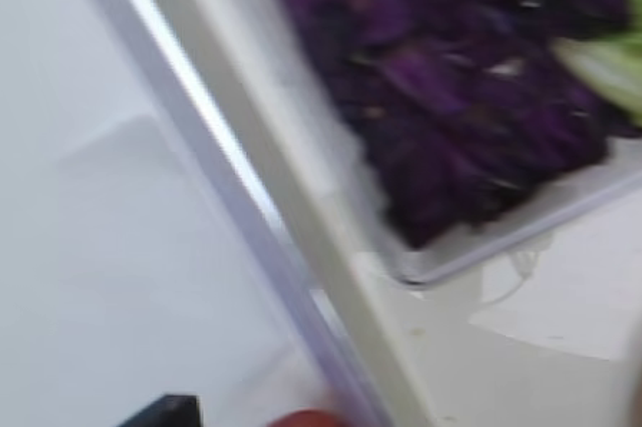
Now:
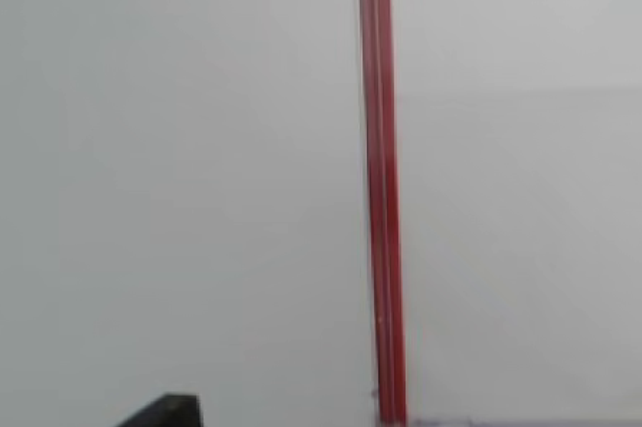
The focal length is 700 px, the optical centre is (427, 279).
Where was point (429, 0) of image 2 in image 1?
out of view
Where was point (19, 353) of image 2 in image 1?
out of view
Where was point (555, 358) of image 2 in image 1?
out of view
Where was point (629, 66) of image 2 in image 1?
out of view
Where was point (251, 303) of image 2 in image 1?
out of view
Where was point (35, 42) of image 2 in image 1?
out of view
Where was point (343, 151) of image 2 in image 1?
out of view
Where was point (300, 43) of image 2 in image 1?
out of view
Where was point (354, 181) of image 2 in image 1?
out of view
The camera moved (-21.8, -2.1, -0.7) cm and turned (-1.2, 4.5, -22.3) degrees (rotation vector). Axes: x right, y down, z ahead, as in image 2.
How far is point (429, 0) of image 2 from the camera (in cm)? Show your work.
Match in image 1: out of view, so can't triangulate
Estimated depth ≈ 23.5 cm
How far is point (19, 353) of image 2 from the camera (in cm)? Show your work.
Match in image 1: out of view, so can't triangulate
Estimated depth ≈ 27.7 cm
